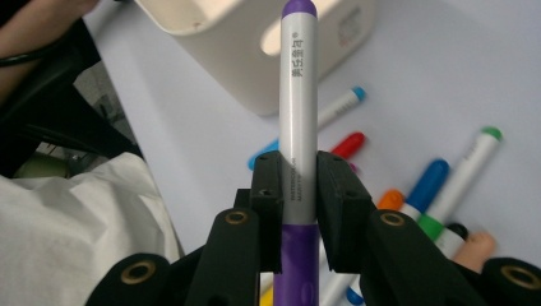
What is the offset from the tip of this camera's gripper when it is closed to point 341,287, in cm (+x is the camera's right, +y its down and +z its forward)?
(5.0, 10.5, 11.6)

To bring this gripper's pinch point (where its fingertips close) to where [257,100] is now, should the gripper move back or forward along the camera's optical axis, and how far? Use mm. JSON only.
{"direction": "forward", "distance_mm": 152}

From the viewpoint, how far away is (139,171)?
46.1 cm

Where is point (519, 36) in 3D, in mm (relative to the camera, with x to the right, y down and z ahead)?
(220, -103, 243)

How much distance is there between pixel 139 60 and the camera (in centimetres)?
41.8

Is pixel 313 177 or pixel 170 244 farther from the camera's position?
pixel 170 244

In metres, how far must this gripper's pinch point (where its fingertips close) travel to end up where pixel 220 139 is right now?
0.22

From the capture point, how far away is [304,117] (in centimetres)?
9.6

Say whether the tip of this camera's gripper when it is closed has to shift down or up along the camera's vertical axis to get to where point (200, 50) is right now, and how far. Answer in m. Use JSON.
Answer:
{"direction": "up", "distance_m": 0.076}

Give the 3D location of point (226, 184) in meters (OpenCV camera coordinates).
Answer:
(-0.047, 0.034, 0.302)

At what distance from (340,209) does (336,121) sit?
0.22m

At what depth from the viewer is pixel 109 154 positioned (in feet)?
2.04

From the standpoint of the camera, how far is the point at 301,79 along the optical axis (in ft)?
0.32

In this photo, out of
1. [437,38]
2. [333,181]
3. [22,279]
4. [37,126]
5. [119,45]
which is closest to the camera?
[333,181]

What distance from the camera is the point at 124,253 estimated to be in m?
0.35

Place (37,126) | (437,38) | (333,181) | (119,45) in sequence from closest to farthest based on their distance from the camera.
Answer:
(333,181) → (437,38) → (119,45) → (37,126)

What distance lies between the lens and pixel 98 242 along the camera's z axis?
1.229 feet

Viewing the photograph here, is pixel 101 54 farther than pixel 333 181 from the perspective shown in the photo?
Yes

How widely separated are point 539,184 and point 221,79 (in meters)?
0.26

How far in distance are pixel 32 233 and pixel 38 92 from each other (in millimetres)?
215

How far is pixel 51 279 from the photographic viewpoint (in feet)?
1.11

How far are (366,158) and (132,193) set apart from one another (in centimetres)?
35.3

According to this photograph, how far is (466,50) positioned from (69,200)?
507mm

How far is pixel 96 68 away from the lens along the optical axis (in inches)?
64.02

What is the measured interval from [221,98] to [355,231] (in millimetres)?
294

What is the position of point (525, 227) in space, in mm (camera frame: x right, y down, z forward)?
(187, 55, 202)

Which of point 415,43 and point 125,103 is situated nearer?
point 415,43
